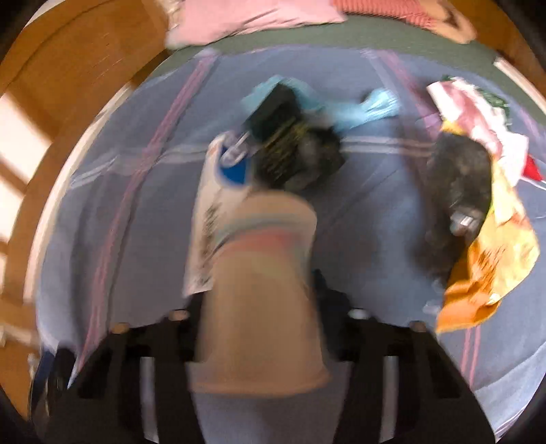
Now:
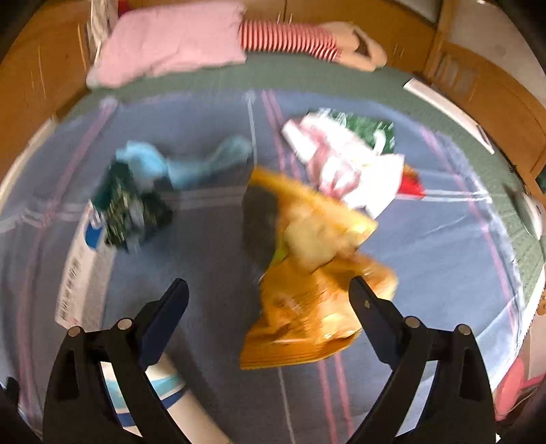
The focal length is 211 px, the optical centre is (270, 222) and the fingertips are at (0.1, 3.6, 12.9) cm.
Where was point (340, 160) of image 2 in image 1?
[484, 128]
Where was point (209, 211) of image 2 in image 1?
[376, 156]
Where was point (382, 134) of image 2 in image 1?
[501, 111]
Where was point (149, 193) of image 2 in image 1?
[325, 126]
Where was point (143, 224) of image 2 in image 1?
[316, 162]
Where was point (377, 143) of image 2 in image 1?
[499, 120]
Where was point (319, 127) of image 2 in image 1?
[468, 92]
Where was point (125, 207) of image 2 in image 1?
[295, 138]
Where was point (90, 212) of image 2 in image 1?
[217, 151]
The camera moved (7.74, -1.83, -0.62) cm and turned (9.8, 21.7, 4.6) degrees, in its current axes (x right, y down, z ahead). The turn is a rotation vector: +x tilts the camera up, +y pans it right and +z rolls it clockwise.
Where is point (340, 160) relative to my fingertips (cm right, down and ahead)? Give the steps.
Same point in image 1: (484, 128)
Lens distortion: too large to triangulate
Depth: about 18.1 cm
Right of the camera: about 6.5 cm
Down from the camera: about -5.7 cm
From the fingertips = (right, down, depth) - fingertips = (6.5, -5.7, 18.1) - (0.1, 3.6, 12.9) = (6.4, -9.3, 5.2) cm
If I closed now, would that point be between the fingertips? no
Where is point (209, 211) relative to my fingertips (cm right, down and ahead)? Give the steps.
Same point in image 1: (376, 156)
Lens distortion: too large to triangulate
Depth: about 19.1 cm
Right of the camera: about -5.7 cm
Down from the camera: about -1.0 cm
From the fingertips = (right, down, depth) - fingertips = (-5.7, -1.0, 19.1) - (0.1, 3.6, 12.9) = (-5.8, -4.6, 6.2) cm
If I closed now, would that point be between the fingertips? no
